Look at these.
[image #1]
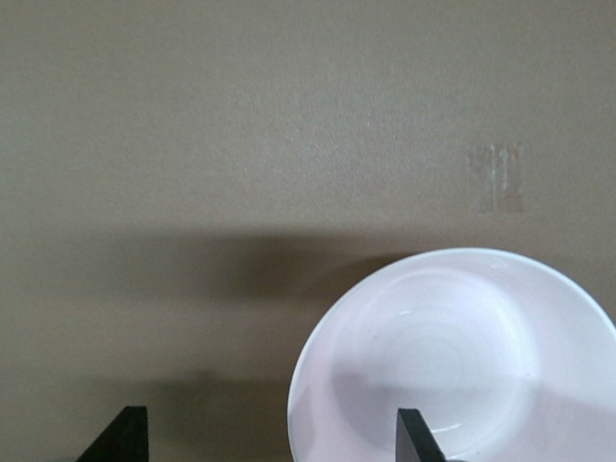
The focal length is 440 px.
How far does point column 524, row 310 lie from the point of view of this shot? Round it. 7 inches
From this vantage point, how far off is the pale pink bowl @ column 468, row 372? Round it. 8 inches
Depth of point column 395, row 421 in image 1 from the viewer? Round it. 8 inches
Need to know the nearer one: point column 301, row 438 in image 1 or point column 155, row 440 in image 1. point column 301, row 438 in image 1
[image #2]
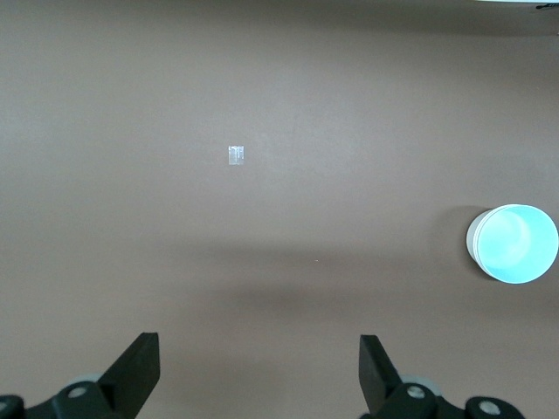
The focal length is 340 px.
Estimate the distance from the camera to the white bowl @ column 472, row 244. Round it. 21 inches
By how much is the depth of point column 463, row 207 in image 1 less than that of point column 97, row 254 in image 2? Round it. 15 inches
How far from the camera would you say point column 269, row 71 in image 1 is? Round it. 7 inches
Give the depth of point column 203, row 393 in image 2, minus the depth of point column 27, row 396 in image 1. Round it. 15 inches
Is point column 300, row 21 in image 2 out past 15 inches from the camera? yep
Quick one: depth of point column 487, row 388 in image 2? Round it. 23 inches
